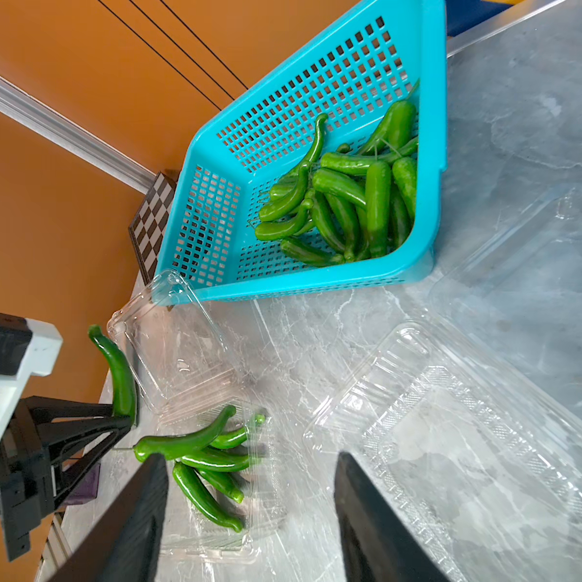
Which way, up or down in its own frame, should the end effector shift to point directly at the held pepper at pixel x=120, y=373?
Down
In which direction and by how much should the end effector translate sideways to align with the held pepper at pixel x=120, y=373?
Left by 4.7 inches
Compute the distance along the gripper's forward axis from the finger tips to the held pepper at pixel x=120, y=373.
6.7 inches
